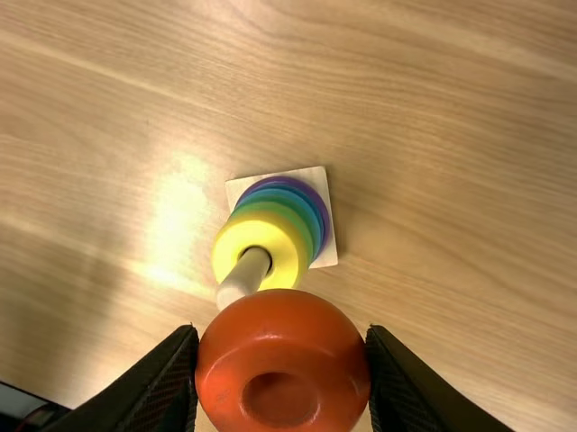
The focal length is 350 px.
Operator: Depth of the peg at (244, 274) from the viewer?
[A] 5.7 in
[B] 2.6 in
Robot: [A]
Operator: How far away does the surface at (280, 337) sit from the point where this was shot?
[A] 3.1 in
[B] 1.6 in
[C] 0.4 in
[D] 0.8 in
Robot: [A]
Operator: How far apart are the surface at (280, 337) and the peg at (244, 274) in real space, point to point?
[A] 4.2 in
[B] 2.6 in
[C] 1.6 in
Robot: [B]
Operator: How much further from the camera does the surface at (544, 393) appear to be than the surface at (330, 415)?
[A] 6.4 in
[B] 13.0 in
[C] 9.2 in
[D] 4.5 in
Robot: [C]
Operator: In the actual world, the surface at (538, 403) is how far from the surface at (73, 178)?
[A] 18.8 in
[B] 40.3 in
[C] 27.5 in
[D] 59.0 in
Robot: [A]
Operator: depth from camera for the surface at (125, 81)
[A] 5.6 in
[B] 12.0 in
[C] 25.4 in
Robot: [B]
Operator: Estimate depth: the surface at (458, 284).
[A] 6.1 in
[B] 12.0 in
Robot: [B]
